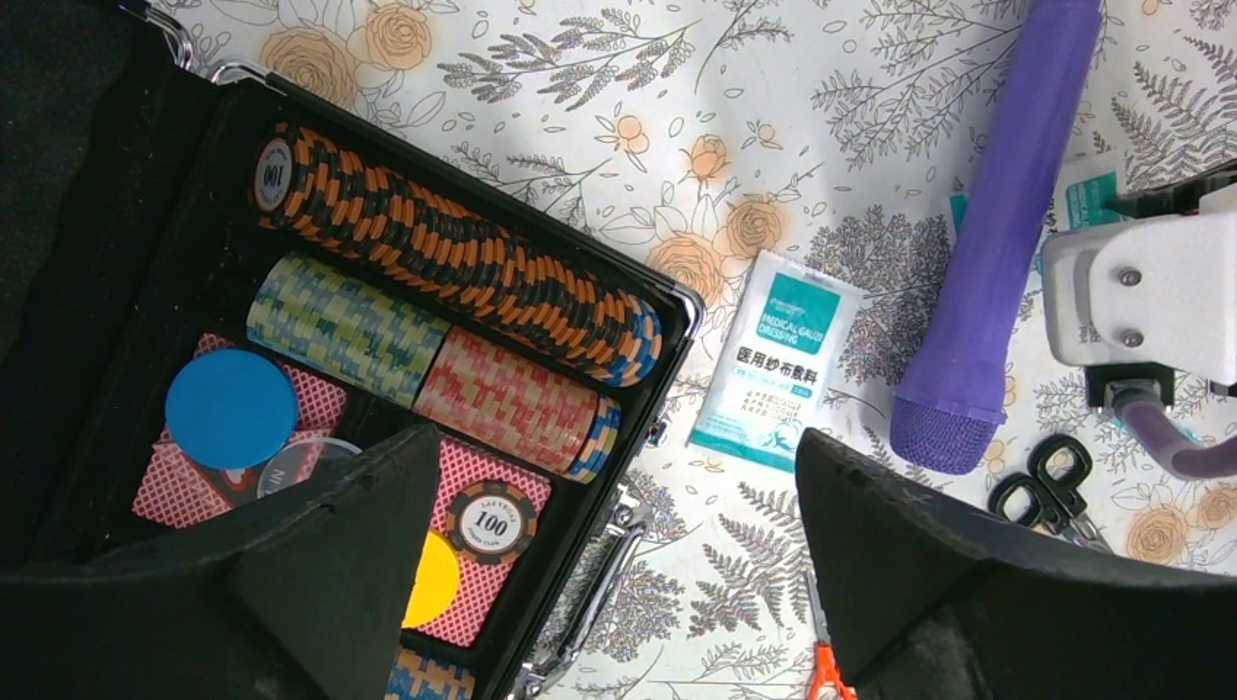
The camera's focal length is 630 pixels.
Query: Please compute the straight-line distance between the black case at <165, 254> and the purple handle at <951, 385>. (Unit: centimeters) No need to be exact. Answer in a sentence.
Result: The purple handle at <951, 385> lies at a distance from the black case at <165, 254> of about 32 centimeters.
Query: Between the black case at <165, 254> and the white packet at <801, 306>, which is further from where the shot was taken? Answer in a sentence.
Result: Measured from the camera, the farther of the white packet at <801, 306> and the black case at <165, 254> is the white packet.
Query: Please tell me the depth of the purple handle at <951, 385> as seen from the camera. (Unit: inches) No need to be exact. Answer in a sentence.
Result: The z-distance from the camera to the purple handle at <951, 385> is 11 inches.
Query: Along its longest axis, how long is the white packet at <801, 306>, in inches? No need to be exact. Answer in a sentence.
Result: Along its longest axis, the white packet at <801, 306> measures 4 inches.
